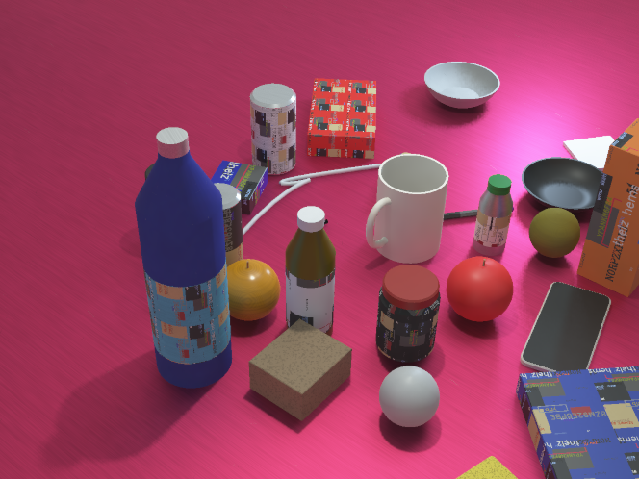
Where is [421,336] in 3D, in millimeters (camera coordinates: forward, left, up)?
(1065, -116, -111)

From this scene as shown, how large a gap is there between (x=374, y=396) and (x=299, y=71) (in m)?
0.753

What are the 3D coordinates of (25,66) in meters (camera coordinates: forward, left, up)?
(1.629, 0.511, 0.300)

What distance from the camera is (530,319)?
45.52 inches

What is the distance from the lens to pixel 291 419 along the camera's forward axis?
3.366ft

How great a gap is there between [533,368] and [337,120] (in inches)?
20.91

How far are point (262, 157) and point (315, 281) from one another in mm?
368

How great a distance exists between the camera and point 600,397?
1.017 metres

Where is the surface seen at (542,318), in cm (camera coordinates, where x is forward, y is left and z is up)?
(114.6, -27.5, -9.8)

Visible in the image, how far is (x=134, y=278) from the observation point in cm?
120.4

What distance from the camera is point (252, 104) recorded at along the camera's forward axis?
1325 mm

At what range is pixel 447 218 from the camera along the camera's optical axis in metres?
1.307

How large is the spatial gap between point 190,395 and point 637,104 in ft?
3.098

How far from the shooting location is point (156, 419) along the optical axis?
1.023 m

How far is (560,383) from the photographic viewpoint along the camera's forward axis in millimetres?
1033

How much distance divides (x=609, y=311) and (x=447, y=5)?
2.900 feet

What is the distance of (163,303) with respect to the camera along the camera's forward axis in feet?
3.226
